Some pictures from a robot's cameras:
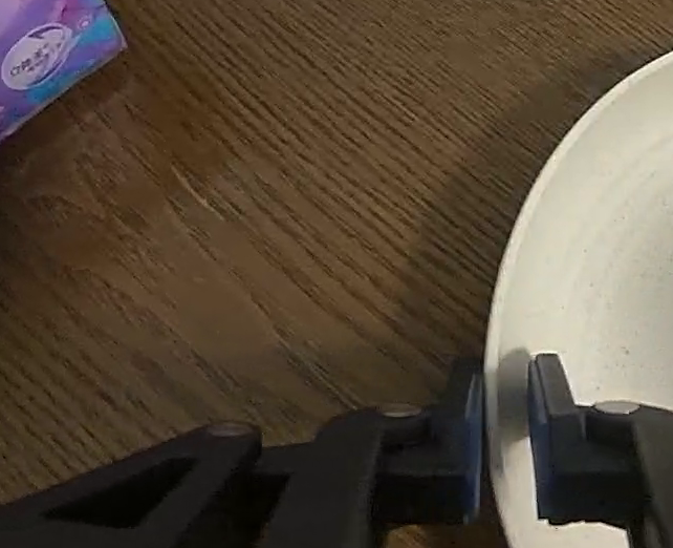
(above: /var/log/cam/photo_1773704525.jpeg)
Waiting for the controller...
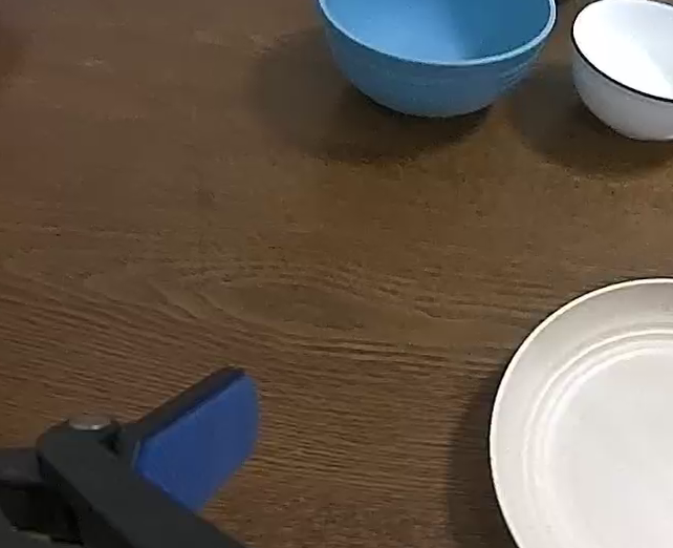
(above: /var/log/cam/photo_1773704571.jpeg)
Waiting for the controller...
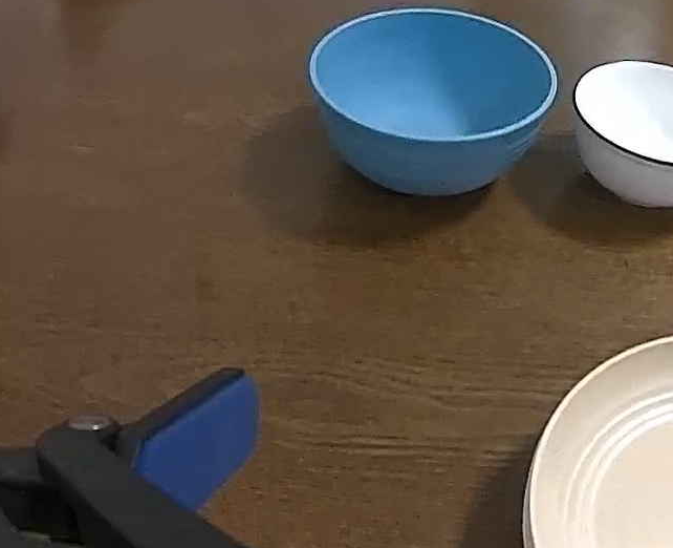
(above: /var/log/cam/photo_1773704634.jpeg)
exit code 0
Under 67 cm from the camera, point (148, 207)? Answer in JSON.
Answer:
{"value": true}
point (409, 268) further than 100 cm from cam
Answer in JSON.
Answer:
{"value": false}
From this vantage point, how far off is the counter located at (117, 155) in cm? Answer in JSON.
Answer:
{"value_cm": 51.3}
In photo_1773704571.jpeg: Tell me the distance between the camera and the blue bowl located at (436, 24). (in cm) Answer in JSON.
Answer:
{"value_cm": 52.2}
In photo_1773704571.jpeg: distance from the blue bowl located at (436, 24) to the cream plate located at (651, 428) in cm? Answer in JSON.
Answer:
{"value_cm": 31.4}
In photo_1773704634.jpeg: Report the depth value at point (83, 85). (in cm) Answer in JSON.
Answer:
{"value_cm": 57.4}
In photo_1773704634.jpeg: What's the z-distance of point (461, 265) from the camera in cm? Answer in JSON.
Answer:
{"value_cm": 43.9}
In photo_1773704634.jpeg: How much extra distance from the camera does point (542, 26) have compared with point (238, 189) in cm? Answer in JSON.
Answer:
{"value_cm": 14.4}
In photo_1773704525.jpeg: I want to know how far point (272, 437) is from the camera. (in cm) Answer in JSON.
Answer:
{"value_cm": 18.1}
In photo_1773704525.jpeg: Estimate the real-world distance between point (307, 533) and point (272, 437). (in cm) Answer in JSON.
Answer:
{"value_cm": 10.7}
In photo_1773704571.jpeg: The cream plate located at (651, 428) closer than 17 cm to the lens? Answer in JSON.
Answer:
{"value": false}
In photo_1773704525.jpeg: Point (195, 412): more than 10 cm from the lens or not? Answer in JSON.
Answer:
{"value": true}
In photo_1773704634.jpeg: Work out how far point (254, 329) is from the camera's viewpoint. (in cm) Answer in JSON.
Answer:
{"value_cm": 41.1}
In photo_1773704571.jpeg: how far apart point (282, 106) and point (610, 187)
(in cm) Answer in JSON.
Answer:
{"value_cm": 21.5}
